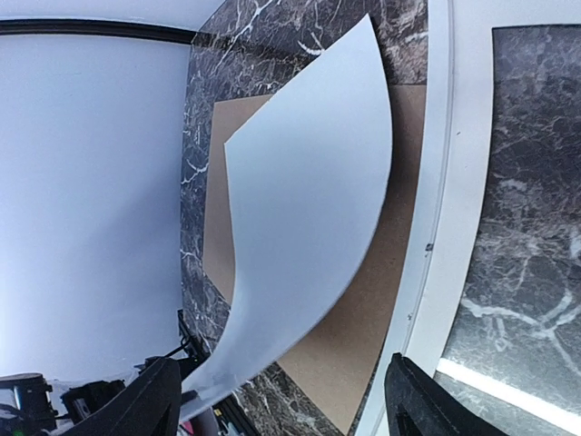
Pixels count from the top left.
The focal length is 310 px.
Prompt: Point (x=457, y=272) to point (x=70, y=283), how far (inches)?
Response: 31.0 inches

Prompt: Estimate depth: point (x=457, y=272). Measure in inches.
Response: 6.3 inches

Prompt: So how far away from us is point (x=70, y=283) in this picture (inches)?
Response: 24.7 inches

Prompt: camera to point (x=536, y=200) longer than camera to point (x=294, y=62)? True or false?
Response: false

